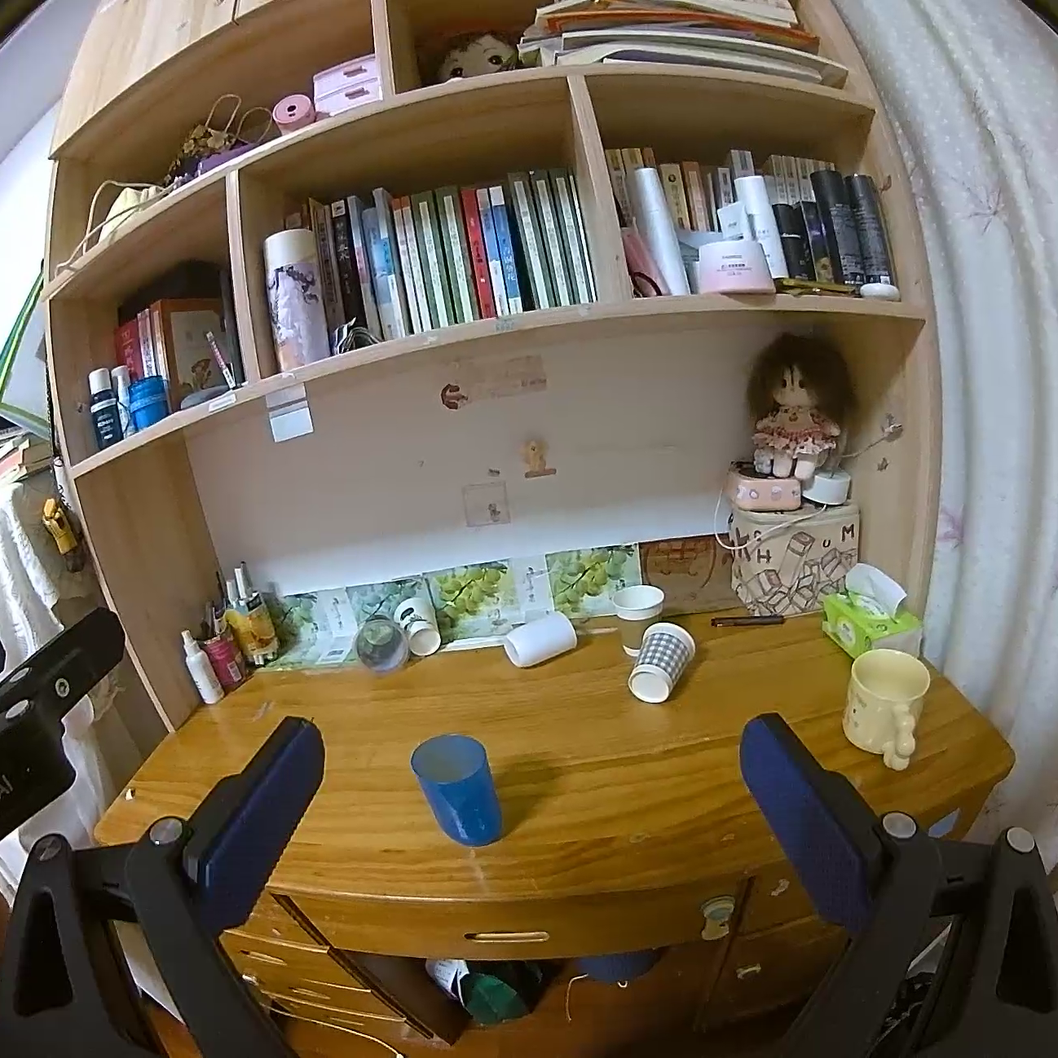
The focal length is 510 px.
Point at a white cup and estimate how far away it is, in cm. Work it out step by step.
Pixel: (547, 637)
Edge pixels: (507, 654), (572, 626)
Size in the image = sqrt((572 - 507)^2 + (654 - 626)^2) = 71 px
Physical size ≈ 10.0 cm
Distance from the camera = focal length * physical size / size in the image = 510 * 10.0 / 71 = 71.8 cm
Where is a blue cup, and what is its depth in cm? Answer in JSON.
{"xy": [451, 765], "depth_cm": 40.3}
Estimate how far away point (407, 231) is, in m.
0.510
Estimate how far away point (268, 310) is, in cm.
45.4
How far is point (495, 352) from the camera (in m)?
0.713
